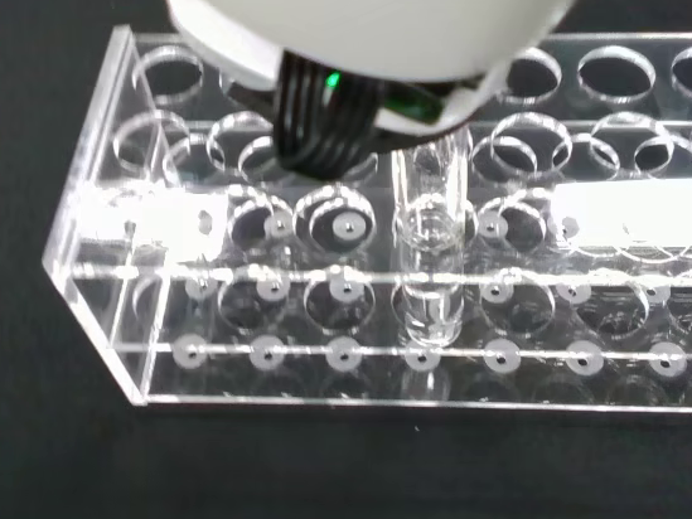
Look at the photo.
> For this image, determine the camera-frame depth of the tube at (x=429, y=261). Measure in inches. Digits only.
7
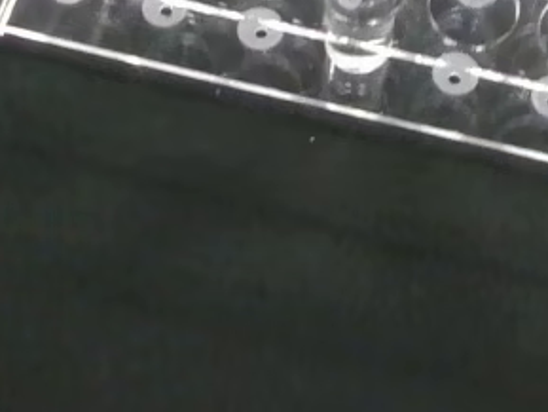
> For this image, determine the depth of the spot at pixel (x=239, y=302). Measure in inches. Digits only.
10
